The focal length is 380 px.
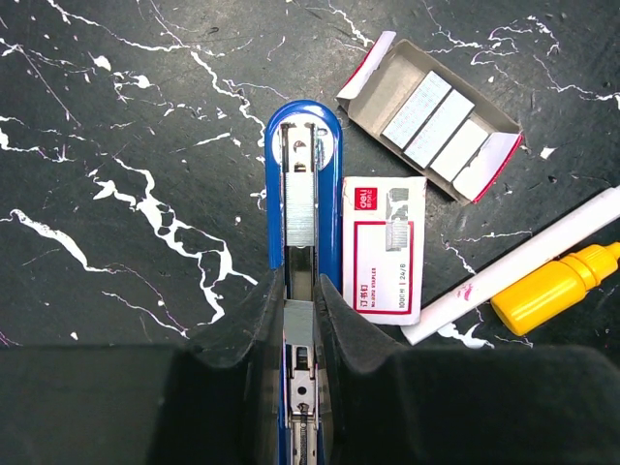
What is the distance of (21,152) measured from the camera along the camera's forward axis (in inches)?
7.63

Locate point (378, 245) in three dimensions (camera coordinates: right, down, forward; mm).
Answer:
(34, 5, 172)

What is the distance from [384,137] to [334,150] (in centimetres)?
2.6

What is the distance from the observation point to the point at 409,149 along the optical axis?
0.172 meters

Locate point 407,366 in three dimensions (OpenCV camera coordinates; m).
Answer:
(0.009, 0.011, 0.033)

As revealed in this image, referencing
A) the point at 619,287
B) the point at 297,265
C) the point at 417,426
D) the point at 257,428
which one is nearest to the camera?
the point at 417,426

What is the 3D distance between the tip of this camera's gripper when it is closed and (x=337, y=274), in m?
0.028

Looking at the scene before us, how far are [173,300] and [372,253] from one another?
0.106m

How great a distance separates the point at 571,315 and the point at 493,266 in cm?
4.8

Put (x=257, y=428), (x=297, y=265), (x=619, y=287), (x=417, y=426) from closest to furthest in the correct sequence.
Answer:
(x=417, y=426)
(x=257, y=428)
(x=297, y=265)
(x=619, y=287)

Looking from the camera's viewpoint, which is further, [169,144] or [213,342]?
[169,144]

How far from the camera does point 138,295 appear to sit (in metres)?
0.200

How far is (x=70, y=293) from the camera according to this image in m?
0.202

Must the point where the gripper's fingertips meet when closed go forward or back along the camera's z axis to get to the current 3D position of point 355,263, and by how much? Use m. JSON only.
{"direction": "forward", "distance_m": 0.024}

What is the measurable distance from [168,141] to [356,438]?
0.562 feet

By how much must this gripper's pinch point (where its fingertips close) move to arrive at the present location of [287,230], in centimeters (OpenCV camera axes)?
(-0.5, -2.1, 1.2)

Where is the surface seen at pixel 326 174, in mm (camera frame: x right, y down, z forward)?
(10, -26, 165)

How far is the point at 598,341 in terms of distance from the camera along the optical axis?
0.613ft

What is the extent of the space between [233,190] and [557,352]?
0.169m

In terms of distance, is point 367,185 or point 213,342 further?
point 367,185

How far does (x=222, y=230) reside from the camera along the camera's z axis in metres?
0.192

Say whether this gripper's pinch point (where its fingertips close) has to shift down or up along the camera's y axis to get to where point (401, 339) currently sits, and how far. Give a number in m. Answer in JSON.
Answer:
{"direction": "down", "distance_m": 0.034}

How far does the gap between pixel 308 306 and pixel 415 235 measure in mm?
57

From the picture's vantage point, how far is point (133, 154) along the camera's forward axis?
190mm

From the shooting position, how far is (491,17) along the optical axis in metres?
0.171

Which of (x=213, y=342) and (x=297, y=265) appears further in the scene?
(x=297, y=265)

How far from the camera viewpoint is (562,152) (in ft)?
0.580
